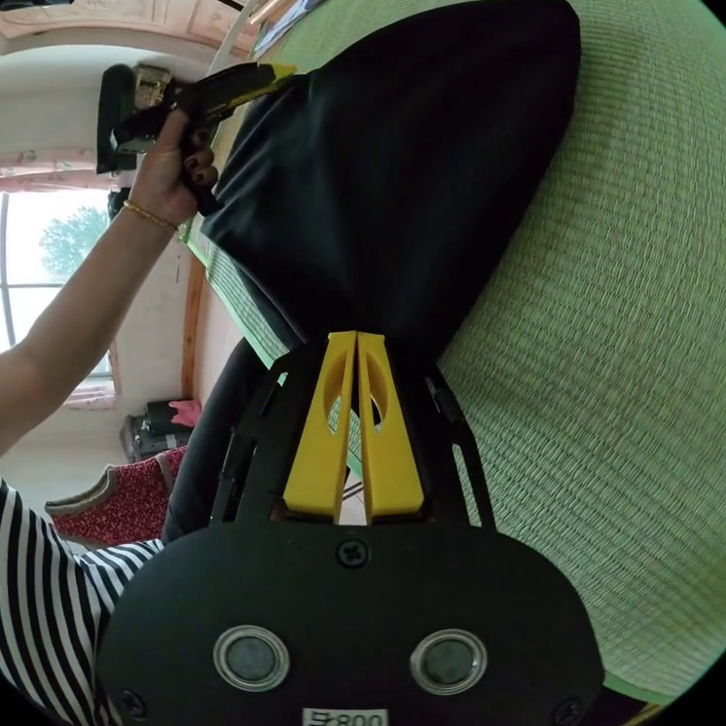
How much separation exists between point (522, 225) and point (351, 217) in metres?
0.144

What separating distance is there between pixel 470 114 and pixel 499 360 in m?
0.181

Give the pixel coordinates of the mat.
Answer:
(662,307)

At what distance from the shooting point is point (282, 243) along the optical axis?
288 mm

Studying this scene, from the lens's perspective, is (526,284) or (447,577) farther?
(526,284)

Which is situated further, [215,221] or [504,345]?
[215,221]

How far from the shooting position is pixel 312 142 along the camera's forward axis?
240mm

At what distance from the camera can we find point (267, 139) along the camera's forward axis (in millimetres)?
298

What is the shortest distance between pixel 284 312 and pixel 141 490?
1202 millimetres

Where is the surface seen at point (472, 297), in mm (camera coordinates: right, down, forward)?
(81, -47, 186)

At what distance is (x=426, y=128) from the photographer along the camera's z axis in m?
0.163

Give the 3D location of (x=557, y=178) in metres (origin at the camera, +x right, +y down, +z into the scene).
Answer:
(0.138, -0.126, 0.134)

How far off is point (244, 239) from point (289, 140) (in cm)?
14.8

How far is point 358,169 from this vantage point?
211mm

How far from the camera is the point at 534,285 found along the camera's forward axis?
0.517ft

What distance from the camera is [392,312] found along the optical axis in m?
0.213

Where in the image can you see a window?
[19,277]

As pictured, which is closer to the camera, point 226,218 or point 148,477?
point 226,218

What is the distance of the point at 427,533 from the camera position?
0.051m

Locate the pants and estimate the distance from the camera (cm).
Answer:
(409, 160), 18.0 cm
